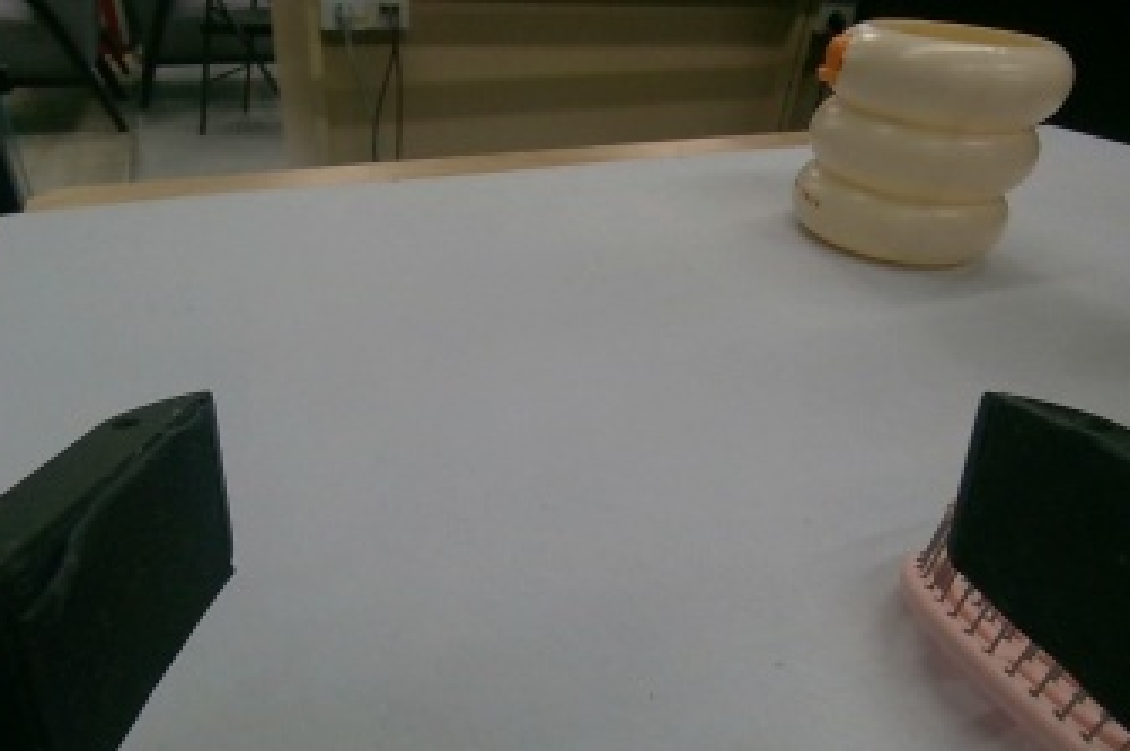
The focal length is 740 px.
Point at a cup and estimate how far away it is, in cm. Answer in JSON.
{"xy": [932, 143], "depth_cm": 32.6}
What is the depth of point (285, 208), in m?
0.385
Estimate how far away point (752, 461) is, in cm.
22.7
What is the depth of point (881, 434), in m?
0.242
